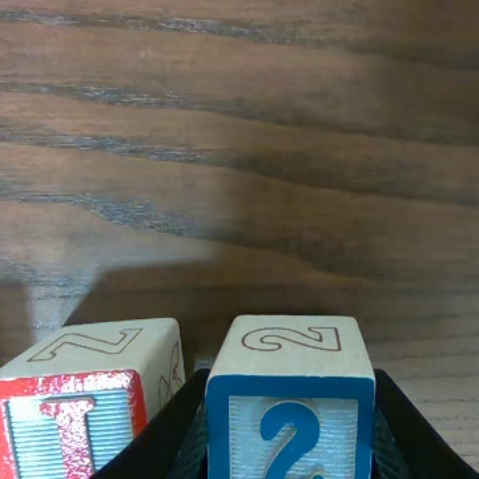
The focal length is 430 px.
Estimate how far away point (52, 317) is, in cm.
10.7
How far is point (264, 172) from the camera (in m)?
0.104
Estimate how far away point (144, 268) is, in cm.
10.6
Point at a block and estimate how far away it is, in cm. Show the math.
Location: (289, 386)
Edge pixels: (206, 397), (374, 397)
Apparent size = 374 − 206 = 168 px
Real size ≈ 2.9 cm
Distance from the camera = focal length × real size / apparent size = 430 × 2.9 / 168 = 7.4 cm
